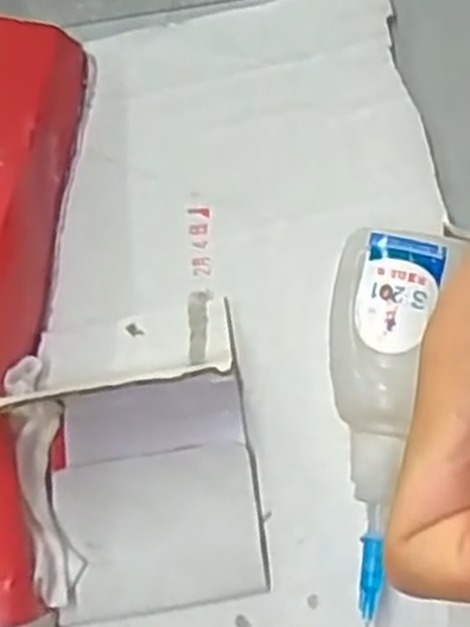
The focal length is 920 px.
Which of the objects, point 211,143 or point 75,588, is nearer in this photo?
point 75,588

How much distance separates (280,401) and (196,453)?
25 mm

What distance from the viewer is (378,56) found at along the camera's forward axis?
0.882 ft

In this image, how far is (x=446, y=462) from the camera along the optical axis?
163 mm

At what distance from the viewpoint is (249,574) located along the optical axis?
234 mm

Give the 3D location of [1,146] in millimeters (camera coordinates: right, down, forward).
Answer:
(-64, -46, 257)

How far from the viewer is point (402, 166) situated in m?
0.258

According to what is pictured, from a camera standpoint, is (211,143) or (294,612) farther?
(211,143)

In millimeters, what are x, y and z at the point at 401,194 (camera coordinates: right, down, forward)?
(47, -34, 256)

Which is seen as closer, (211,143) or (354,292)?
(354,292)

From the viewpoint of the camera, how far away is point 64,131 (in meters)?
0.275

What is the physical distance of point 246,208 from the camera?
26.5 centimetres

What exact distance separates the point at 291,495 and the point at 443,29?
14.6 cm

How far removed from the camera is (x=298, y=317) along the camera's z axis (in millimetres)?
252

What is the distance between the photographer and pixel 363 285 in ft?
0.754

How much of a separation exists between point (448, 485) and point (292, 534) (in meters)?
0.081

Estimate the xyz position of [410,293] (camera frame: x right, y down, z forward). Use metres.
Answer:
(0.044, -0.005, 0.227)

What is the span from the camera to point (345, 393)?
8.95 inches

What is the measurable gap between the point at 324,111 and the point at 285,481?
0.353 ft

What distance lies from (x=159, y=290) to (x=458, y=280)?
4.42 inches

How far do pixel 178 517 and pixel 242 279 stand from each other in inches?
2.57
